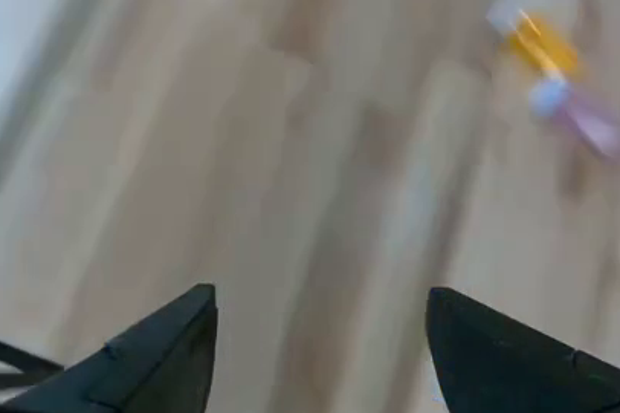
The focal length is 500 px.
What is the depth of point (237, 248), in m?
0.317
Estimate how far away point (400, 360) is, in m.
0.297
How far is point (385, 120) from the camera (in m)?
0.340
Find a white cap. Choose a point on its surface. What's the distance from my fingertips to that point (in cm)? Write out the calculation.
Where the fingertips would meet: pixel (333, 311), depth ≈ 11.0 cm
White cap: pixel (550, 91), depth ≈ 33.7 cm
Ahead = object depth − fingertip depth = 33.7 − 11.0 = 22.7 cm
Right of the fingertips ≈ 17.1 cm
Down from the fingertips ≈ -11.1 cm
Straight-line distance = √(ahead² + right² + down²) = √(22.7² + 17.1² + (-11.1)²) = 30.5 cm
